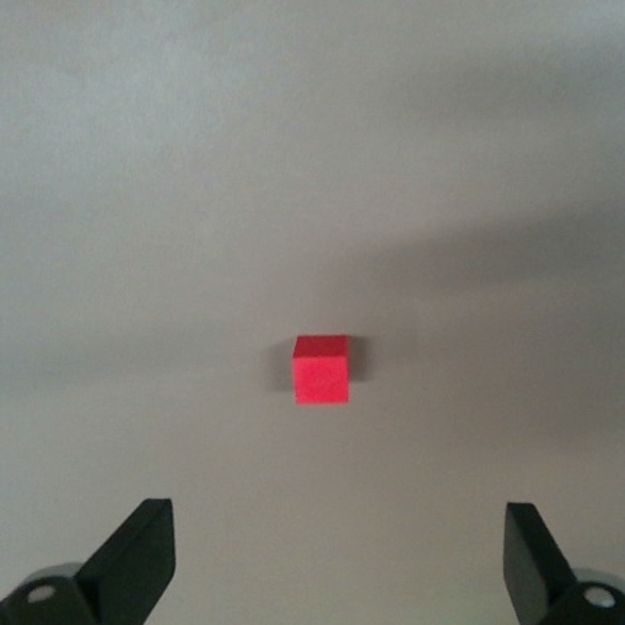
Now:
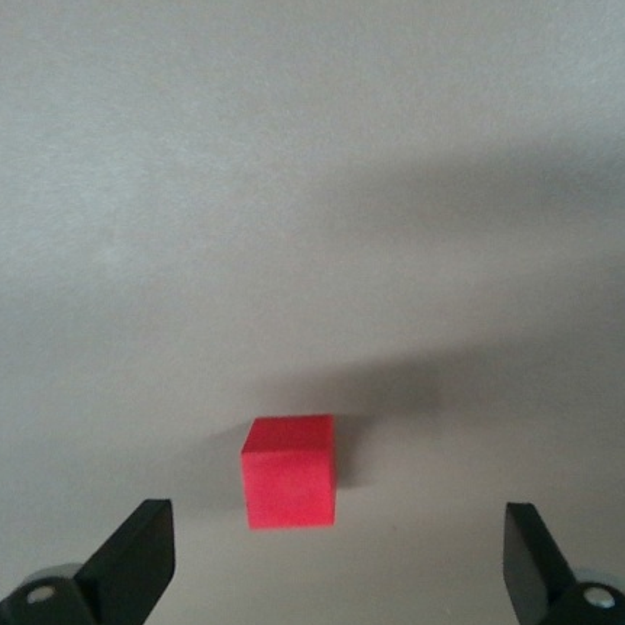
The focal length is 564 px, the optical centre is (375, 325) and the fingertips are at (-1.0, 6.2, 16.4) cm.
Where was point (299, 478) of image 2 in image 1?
[327, 375]
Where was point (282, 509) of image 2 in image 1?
[316, 392]
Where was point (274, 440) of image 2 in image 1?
[312, 349]
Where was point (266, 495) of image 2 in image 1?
[306, 384]
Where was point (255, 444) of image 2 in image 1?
[300, 351]
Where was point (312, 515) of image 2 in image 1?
[334, 396]
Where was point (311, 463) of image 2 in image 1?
[335, 365]
